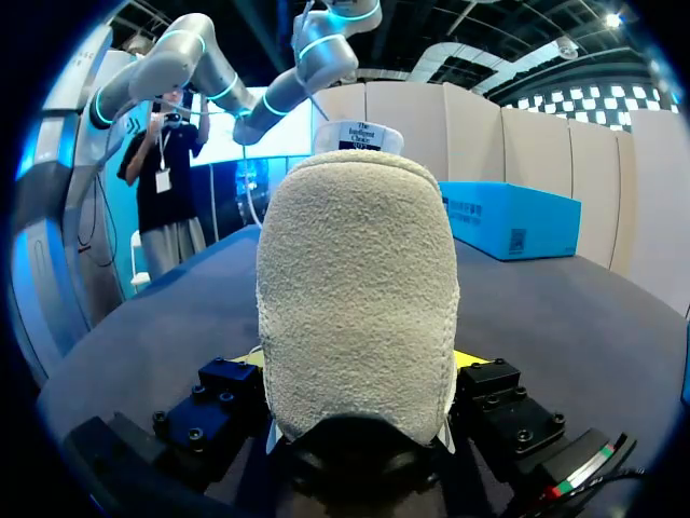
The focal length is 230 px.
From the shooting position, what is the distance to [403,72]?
4.224 m

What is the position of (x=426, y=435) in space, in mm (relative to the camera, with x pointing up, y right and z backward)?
(-54, 21, -55)

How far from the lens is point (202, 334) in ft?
0.569

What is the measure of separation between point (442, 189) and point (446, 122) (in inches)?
55.44

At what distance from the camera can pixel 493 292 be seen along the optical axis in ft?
0.812

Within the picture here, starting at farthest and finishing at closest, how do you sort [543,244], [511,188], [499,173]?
[499,173]
[543,244]
[511,188]

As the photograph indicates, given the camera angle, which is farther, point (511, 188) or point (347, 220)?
point (511, 188)

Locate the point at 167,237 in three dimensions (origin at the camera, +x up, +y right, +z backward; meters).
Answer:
(0.143, -1.002, -0.858)

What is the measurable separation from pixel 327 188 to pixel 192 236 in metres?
1.301

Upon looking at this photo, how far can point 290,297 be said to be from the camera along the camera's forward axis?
6.6 cm

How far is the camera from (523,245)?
0.353 metres

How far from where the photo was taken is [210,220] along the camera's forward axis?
5.006 ft

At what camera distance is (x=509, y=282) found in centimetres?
27.4

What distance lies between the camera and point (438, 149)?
1589mm

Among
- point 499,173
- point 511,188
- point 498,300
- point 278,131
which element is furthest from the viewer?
point 499,173

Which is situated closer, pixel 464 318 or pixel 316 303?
pixel 316 303

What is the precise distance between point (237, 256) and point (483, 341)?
44.4 cm

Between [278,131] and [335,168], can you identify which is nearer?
[335,168]

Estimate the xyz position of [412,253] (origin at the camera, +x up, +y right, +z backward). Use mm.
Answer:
(4, 15, -66)

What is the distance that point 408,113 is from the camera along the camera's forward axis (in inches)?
60.75

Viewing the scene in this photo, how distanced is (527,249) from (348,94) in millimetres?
1949

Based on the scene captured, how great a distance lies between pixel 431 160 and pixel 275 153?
1255 millimetres

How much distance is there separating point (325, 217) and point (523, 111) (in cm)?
258.3
